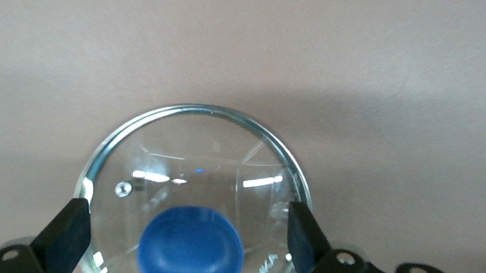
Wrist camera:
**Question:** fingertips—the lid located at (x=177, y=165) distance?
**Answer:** From the end effector fingertips to the lid located at (x=177, y=165) it is 85 millimetres.

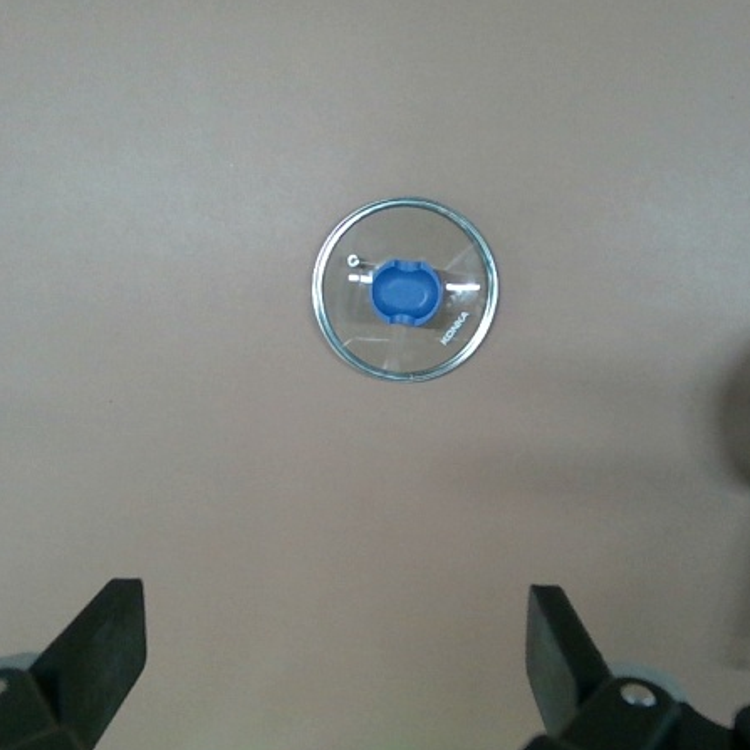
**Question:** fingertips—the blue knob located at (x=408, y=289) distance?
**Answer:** From the end effector fingertips to the blue knob located at (x=408, y=289) it is 421 millimetres.

